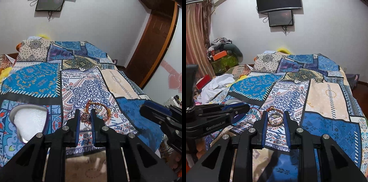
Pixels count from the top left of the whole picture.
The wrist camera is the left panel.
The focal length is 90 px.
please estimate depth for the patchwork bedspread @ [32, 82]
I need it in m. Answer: 0.244 m
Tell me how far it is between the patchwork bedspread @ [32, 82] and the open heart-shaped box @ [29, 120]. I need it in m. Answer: 0.153 m
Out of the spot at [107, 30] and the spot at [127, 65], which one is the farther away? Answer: The spot at [127, 65]
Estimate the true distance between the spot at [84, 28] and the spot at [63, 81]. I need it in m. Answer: 1.351 m
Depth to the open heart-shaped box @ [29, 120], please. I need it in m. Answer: 0.143 m
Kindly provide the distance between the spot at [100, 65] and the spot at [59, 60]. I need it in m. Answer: 0.237 m
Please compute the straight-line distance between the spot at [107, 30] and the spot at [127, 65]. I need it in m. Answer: 1.156 m
